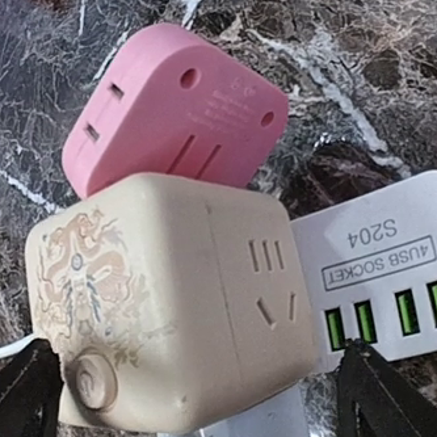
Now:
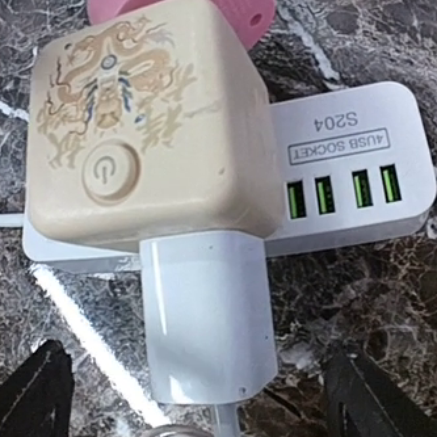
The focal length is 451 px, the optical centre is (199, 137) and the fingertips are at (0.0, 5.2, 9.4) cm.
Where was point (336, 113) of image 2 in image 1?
[372, 223]
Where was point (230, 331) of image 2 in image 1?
out of view
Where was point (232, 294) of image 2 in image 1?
out of view
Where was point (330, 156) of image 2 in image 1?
[368, 278]
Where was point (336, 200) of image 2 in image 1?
[378, 328]
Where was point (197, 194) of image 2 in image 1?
[166, 419]
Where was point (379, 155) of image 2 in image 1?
[425, 270]
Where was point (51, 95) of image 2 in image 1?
[41, 290]
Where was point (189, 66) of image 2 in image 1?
[141, 277]
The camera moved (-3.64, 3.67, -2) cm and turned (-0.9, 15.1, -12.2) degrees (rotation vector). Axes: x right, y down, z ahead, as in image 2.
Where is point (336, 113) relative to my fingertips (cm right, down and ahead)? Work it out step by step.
Match in image 1: (372, 223)
Lens distortion: noticeable, but triangulation still works here
Without the rotation = (372, 223) rotated by (0.9, -15.1, 12.2) degrees = (226, 231)
Shift in y = 231 - 113 = 118 px
Pixels from centre = 231 - 137 = 94 px
Depth = (focal length * move down - pixels from centre * move ahead) / shift = (451 * 3.67 - 94 * (-2)) / 118 = (1655.17 - (-188)) / 118 = 1843.17 / 118 = 15.6 cm
Right of the camera ≈ 5.0 cm
Down from the camera ≈ -0.9 cm
Offset = (right, down, depth) - fingertips = (5.0, -0.9, 15.6) - (0.0, 5.2, 9.4) = (5.0, -6.1, 6.2) cm
Between the fingers? no
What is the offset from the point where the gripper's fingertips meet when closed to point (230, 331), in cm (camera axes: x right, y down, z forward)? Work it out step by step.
Match in image 1: out of view, so can't triangulate
Depth by eye ≈ 9.4 cm
Right of the camera ≈ 0.7 cm
Down from the camera ≈ 4.3 cm
Offset = (right, down, depth) - fingertips = (0.7, 4.3, 9.4) - (0.0, 5.2, 9.4) = (0.7, -0.9, 0.0) cm
Between the fingers? yes
